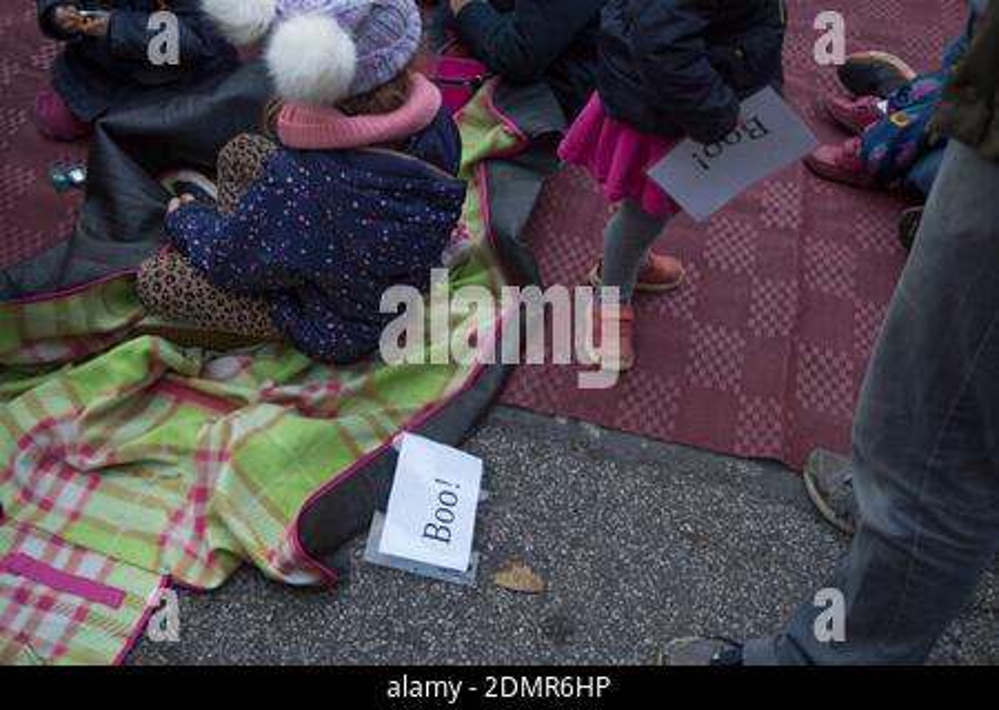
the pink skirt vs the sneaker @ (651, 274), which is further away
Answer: the sneaker
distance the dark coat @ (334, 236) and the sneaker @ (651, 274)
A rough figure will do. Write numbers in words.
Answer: two feet
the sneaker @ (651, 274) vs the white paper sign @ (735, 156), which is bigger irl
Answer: the white paper sign
